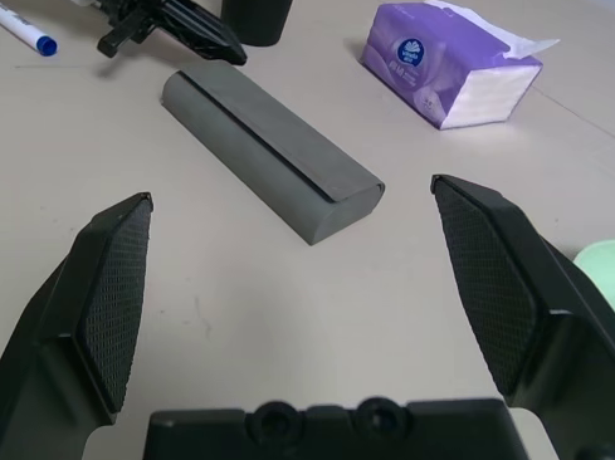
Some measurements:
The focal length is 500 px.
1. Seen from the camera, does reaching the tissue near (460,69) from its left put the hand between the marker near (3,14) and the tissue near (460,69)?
Yes.
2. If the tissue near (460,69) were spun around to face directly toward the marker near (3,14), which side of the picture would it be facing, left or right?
Left.
